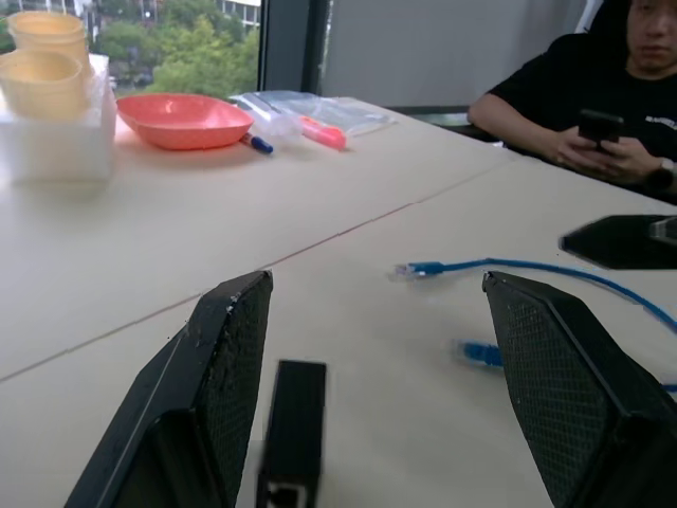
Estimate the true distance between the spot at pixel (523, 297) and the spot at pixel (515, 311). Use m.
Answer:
0.005 m
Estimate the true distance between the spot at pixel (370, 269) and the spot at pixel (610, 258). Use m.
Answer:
0.150 m
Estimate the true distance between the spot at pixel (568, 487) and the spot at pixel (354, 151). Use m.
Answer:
0.513 m
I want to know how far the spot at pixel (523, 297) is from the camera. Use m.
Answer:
0.083 m
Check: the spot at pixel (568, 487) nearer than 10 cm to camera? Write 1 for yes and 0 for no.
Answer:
1
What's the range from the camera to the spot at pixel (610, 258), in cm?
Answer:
20.3 cm
